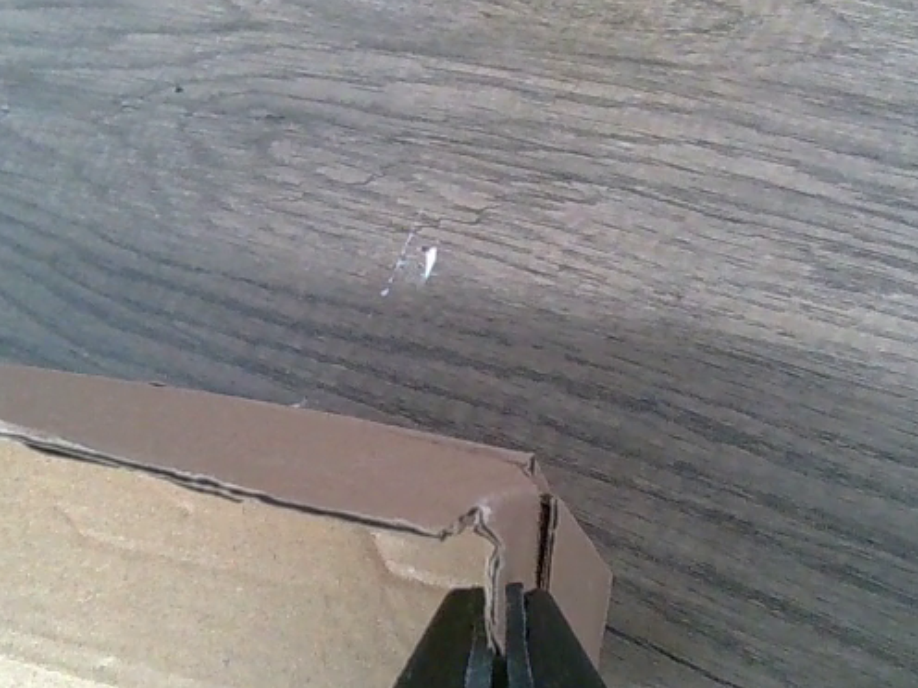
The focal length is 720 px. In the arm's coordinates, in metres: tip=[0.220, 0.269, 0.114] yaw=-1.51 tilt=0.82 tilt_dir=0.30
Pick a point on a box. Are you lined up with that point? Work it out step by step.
Box: pixel (182, 572)
Spot straight below the gripper: (497, 634)
Offset right in the picture ≈ -0.053 m
Offset up in the picture ≈ 0.009 m
Picture right, in the arm's axes = (cos(yaw), sin(yaw)) = (cos(-1.51), sin(-1.51)) = (0.061, -0.998)
Picture up, in the arm's axes = (-sin(yaw), cos(yaw)) = (0.998, 0.061)
Move = offset right · picture right + offset up · picture up = -0.053 · (0.061, -0.998) + 0.009 · (0.998, 0.061) = (0.006, 0.053) m
Target = tip + move = (0.220, 0.269) + (0.006, 0.053) = (0.226, 0.322) m
Distance to move = √(0.006² + 0.053²) = 0.053 m
Lined up (within 0.02 m)? 0.053 ≥ 0.02, so no
